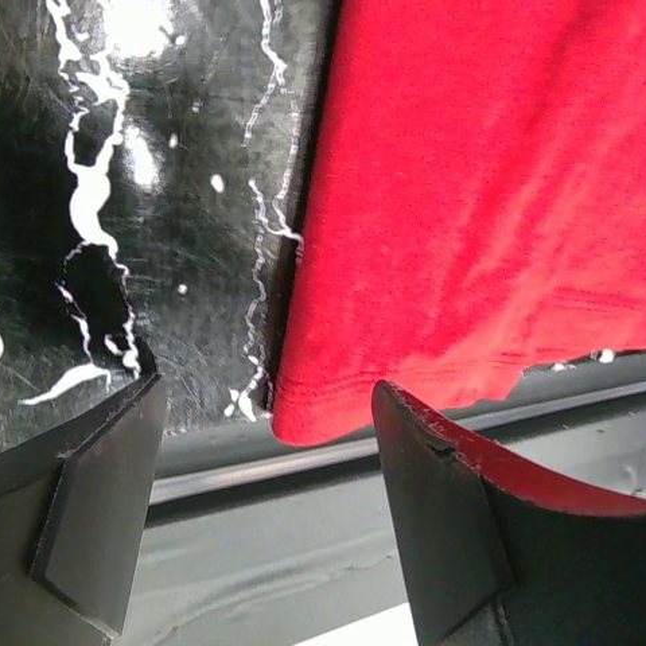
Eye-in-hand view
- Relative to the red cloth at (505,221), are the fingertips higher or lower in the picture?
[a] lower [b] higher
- a
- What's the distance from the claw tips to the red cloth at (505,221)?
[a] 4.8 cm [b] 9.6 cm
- b
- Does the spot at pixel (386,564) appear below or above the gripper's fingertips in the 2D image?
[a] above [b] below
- b
